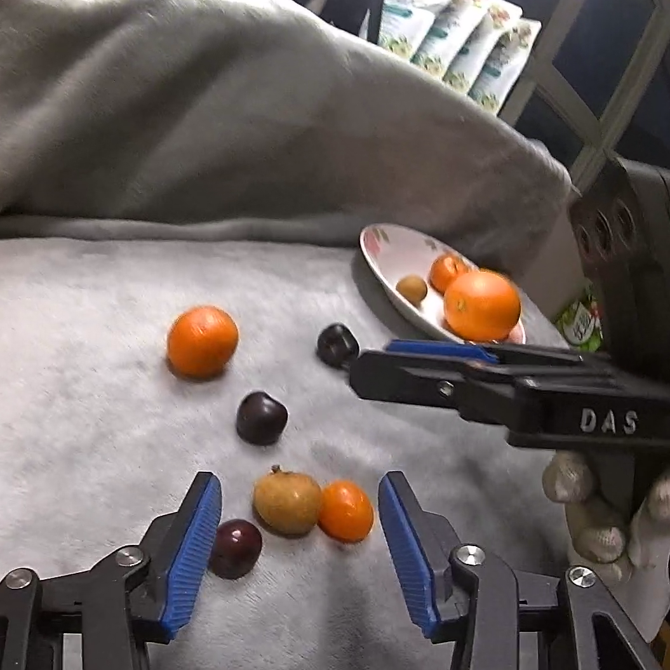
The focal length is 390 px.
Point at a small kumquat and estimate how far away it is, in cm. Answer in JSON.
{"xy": [345, 510], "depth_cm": 16.1}
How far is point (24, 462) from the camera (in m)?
0.135
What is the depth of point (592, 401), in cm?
8.8
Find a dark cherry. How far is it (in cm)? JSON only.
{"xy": [235, 547], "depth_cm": 13.4}
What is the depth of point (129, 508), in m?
0.143
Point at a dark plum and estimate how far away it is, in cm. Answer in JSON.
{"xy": [261, 418], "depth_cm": 18.1}
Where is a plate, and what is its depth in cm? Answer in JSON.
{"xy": [394, 256], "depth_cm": 35.7}
